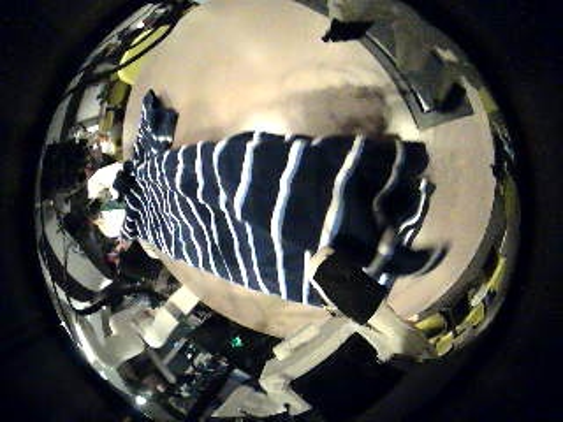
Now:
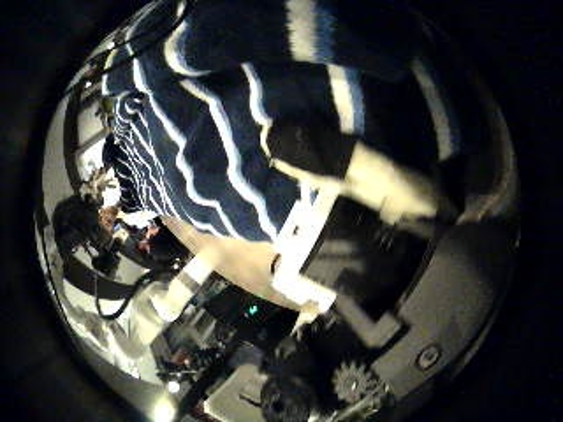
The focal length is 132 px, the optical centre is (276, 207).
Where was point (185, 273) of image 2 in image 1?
[172, 302]
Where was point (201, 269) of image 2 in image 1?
[188, 300]
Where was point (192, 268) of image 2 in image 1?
[180, 297]
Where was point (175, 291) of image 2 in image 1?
[161, 318]
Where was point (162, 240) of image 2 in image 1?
[134, 257]
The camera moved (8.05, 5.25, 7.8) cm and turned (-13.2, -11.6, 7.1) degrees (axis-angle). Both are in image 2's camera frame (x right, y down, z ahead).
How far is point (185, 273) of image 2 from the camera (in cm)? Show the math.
Same point in image 1: (172, 302)
Lens distortion: too large to triangulate
Depth ≈ 39.8 cm
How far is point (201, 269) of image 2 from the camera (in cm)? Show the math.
Same point in image 1: (188, 300)
Lens distortion: too large to triangulate
Depth ≈ 43.5 cm
